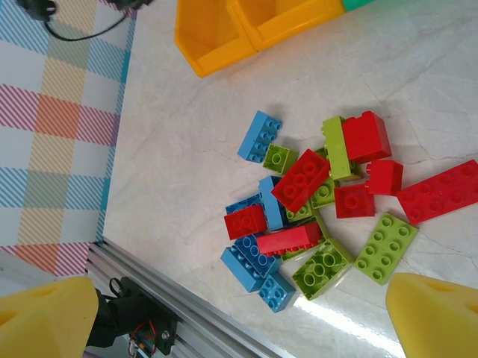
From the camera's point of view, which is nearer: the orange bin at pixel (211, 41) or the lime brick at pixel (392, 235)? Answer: lime brick
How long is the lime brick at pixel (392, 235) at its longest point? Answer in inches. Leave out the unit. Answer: 2.4
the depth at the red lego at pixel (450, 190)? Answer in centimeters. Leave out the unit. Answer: 23.6
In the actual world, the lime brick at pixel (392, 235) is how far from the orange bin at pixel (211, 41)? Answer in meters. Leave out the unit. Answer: 0.406
